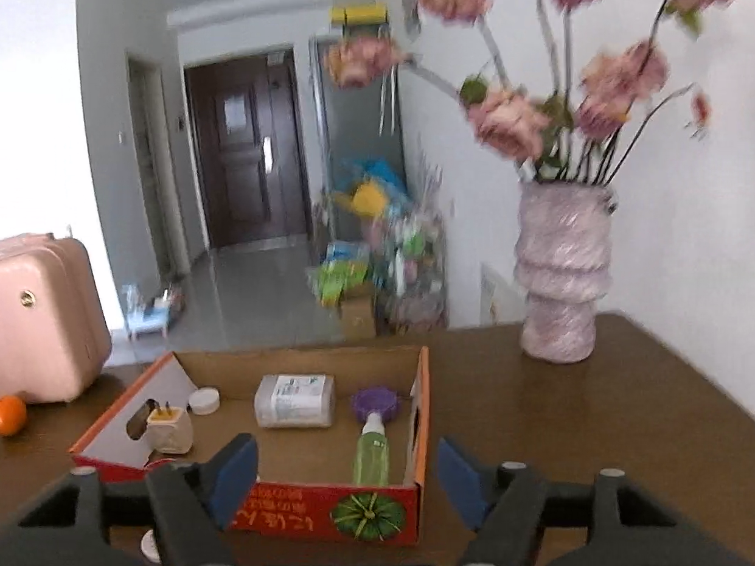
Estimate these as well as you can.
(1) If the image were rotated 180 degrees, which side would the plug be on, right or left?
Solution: right
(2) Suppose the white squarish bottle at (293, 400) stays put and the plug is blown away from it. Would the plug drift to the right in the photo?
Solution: no
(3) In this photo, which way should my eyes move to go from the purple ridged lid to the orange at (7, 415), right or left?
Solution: left
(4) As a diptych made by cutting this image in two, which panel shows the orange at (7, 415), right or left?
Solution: left
